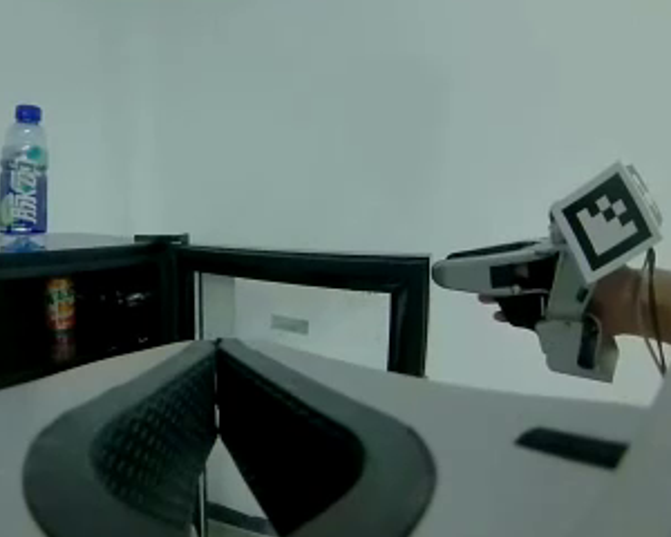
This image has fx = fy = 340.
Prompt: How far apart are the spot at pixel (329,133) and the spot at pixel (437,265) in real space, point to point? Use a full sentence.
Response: The 3D distance between the spot at pixel (329,133) and the spot at pixel (437,265) comes to 57.1 centimeters.

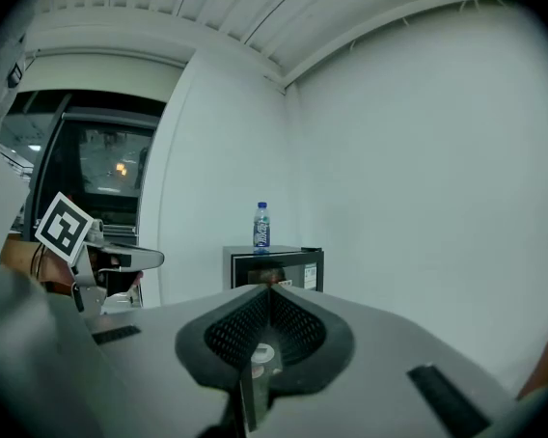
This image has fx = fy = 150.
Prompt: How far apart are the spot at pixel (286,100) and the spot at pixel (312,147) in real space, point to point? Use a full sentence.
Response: The 3D distance between the spot at pixel (286,100) and the spot at pixel (312,147) comes to 73.8 centimeters.

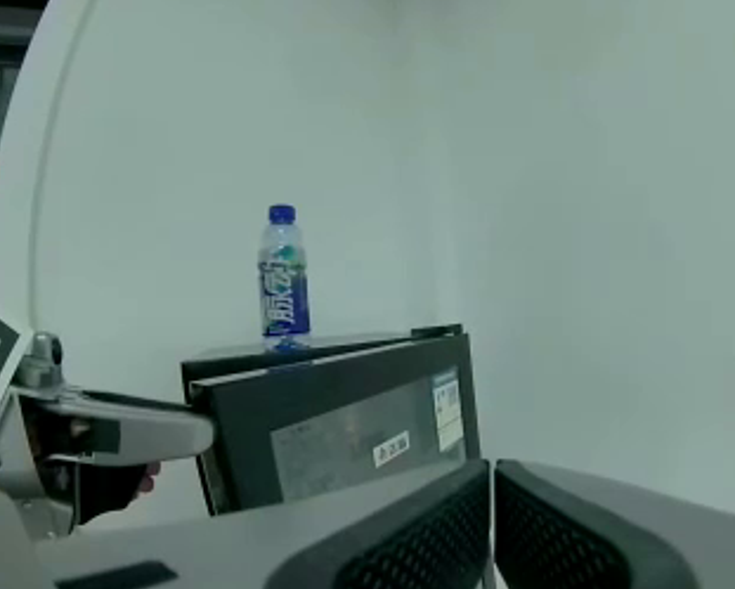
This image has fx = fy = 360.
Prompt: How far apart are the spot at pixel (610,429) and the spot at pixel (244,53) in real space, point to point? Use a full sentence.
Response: The 3D distance between the spot at pixel (610,429) and the spot at pixel (244,53) comes to 127.7 centimeters.

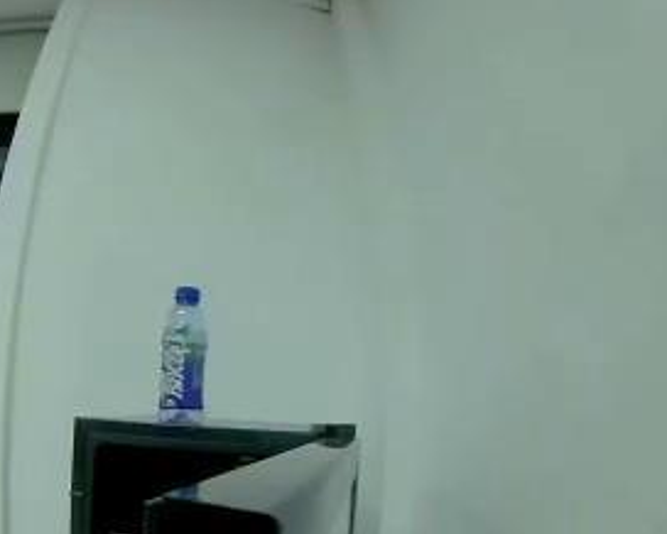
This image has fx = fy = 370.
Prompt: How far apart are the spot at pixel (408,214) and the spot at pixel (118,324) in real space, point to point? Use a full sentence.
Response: The 3D distance between the spot at pixel (408,214) and the spot at pixel (118,324) comes to 77.4 centimeters.

